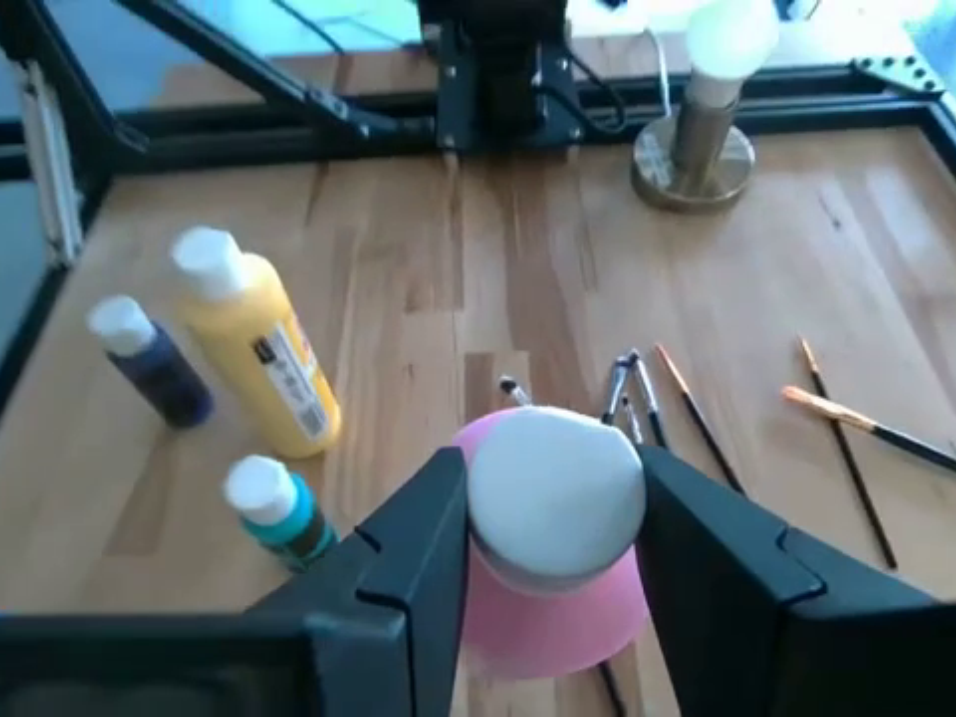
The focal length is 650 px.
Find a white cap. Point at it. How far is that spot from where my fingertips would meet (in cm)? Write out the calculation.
Where the fingertips would meet: at (559, 468), depth ~ 10.9 cm
White cap: at (118, 321), depth ~ 35.0 cm
Forward = object depth - fingertip depth = 35.0 - 10.9 = 24.1 cm
Right of the fingertips ~ -21.7 cm
Down from the fingertips ~ -3.9 cm
Straight-line distance = sqrt(forward**2 + right**2 + down**2) = sqrt(24.1**2 + (-21.7)**2 + (-3.9)**2) = 32.7 cm
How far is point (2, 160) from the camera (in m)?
0.588
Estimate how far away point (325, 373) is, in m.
0.445
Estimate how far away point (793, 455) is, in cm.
39.2
